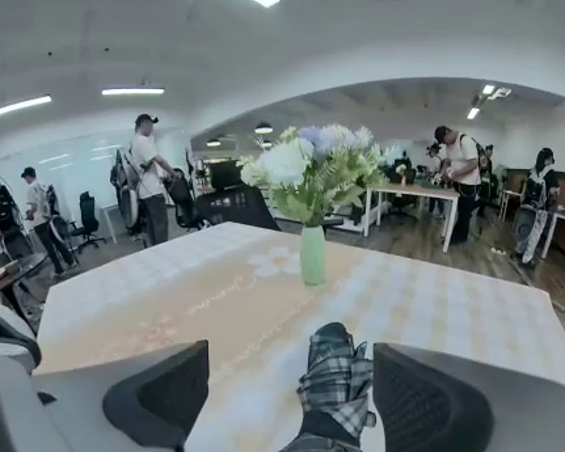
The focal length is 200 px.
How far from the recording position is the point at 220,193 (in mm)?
1094

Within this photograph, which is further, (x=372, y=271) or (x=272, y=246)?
(x=272, y=246)

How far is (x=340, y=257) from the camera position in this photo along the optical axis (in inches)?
20.55

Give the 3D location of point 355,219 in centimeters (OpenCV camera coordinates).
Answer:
(110.6, -11.0, 289.1)

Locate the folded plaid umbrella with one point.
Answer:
(331,433)

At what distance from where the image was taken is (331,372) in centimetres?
14.9

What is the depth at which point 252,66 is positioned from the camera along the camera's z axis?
9.382 feet

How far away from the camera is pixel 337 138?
29.4cm

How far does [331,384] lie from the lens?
137 millimetres

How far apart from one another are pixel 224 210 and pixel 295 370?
37.09 inches

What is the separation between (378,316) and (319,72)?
2.968 m

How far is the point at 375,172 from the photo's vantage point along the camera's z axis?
312mm

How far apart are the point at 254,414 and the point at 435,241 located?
2.819 m

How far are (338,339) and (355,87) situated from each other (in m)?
2.811

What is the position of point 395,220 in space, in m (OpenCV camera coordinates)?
(1.897, -0.115, 3.080)

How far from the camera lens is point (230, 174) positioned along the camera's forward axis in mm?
1072

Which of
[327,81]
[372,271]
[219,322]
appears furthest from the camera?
[327,81]

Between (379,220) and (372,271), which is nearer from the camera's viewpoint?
(372,271)
